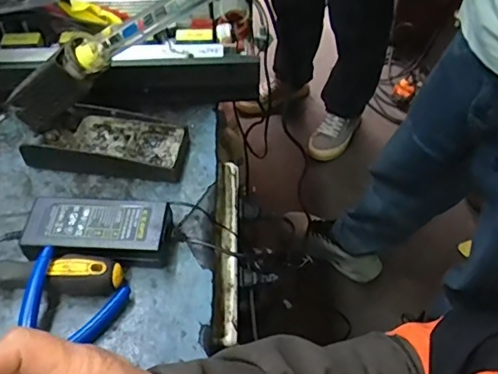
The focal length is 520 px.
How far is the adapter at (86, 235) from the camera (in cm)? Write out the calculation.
Opposite edges: (23, 229), (170, 236)
Real span ≈ 13.7 cm
Span in the image = √((170 − 23)² + (236 − 229)²) = 147 px
Depth = focal length × real span / span in the image = 520 × 13.7 / 147 = 48.5 cm
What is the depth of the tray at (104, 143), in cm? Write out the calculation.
Opposite edges: (20, 145), (185, 162)
Real span ≈ 17.7 cm
Span in the image = √((185 − 20)² + (162 − 145)²) = 166 px
Depth = focal length × real span / span in the image = 520 × 17.7 / 166 = 55.4 cm
